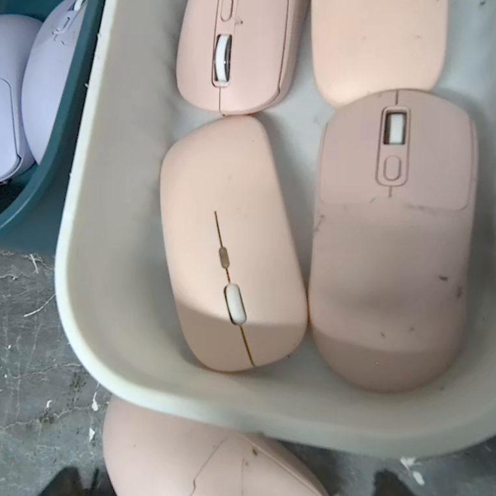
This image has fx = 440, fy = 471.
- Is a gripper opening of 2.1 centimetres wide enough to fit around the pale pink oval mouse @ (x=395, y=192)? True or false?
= False
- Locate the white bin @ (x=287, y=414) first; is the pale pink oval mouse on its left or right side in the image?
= right
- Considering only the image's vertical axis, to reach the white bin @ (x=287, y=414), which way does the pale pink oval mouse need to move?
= down
